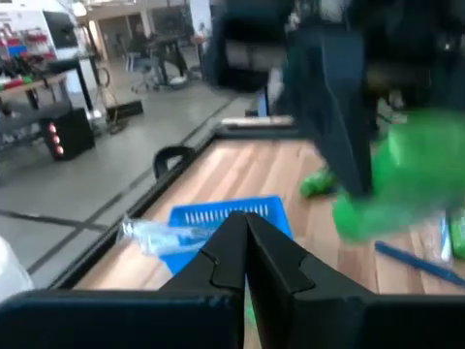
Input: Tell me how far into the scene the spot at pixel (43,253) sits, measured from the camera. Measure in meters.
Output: 1.916 m
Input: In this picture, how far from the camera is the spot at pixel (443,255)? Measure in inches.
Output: 15.0 in
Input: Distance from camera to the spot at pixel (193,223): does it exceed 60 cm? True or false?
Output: false
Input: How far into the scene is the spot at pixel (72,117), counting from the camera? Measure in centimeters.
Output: 335.3 cm
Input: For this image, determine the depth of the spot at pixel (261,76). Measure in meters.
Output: 0.187 m
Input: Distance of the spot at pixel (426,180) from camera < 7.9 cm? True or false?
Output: false
